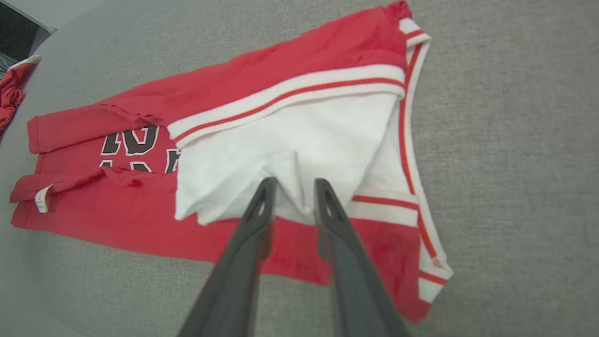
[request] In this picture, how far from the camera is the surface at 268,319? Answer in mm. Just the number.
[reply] 160
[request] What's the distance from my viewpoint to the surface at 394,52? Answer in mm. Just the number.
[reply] 142
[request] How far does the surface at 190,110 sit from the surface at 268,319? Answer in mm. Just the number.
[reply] 151
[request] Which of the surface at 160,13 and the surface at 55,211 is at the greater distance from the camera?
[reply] surface at 160,13
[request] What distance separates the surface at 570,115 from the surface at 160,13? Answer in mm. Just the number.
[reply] 382
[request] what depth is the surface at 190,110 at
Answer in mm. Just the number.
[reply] 179
